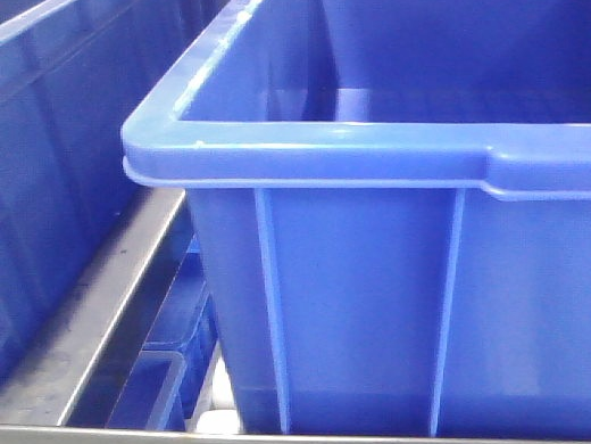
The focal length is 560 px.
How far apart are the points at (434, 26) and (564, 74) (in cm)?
15.9
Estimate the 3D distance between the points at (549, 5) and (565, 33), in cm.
3.7
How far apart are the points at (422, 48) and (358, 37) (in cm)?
7.2
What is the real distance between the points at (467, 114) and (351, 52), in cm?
14.9
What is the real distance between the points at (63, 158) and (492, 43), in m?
0.451
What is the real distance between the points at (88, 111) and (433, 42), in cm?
37.3
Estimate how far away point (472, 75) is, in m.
0.631
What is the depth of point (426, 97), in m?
0.619
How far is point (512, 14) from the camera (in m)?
0.599
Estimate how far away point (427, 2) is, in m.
0.597
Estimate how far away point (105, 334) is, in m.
0.301
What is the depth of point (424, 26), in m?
0.609
